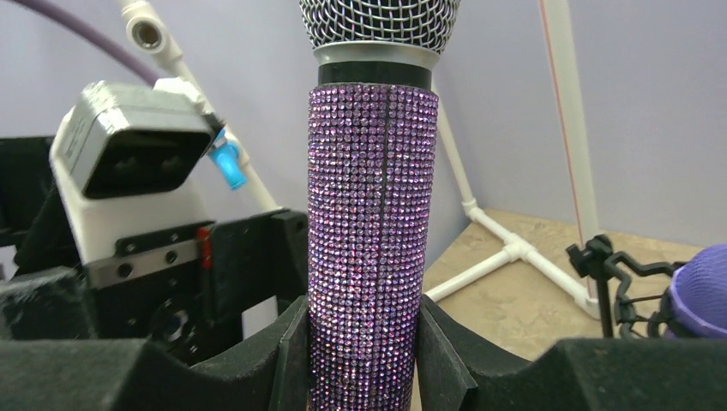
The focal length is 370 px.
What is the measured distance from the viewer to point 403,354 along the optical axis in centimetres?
11.6

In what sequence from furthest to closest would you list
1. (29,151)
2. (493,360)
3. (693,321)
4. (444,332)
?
1. (693,321)
2. (29,151)
3. (444,332)
4. (493,360)

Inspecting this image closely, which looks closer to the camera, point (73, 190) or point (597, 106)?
point (73, 190)

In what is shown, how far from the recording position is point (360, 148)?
0.10 metres

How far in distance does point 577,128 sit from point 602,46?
0.23 metres

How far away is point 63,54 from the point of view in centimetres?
42.8

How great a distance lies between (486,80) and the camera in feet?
2.34

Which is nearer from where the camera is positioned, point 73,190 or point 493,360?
point 493,360

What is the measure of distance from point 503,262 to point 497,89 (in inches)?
13.16

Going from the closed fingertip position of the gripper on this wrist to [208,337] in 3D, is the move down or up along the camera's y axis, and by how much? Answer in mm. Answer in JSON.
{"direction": "down", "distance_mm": 27}

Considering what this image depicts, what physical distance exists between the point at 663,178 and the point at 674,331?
47.2cm

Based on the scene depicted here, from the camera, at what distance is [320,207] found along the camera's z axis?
0.364ft

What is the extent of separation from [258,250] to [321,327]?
0.10 metres

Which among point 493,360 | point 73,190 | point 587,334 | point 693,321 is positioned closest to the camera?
point 493,360

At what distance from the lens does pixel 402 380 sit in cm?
11.8

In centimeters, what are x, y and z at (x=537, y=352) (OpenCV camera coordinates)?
(25.8, 21.9, 56.8)

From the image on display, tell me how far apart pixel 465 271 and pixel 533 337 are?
206 mm

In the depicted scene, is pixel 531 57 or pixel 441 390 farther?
pixel 531 57

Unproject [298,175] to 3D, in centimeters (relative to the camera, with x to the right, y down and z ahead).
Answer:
(-12.0, -5.9, 62.9)

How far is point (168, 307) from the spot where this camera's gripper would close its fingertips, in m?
0.09

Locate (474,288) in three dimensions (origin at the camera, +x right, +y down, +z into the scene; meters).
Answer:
(0.203, 0.152, 0.722)

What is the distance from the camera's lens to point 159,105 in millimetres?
141

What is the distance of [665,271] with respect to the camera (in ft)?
0.90

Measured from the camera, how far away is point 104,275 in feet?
0.46

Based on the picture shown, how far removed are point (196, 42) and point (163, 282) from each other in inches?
17.96

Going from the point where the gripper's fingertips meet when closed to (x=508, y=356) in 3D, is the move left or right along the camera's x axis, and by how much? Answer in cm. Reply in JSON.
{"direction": "right", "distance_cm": 3.2}

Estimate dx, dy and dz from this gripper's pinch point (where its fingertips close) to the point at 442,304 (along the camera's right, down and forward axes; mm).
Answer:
(143, 147, 575)
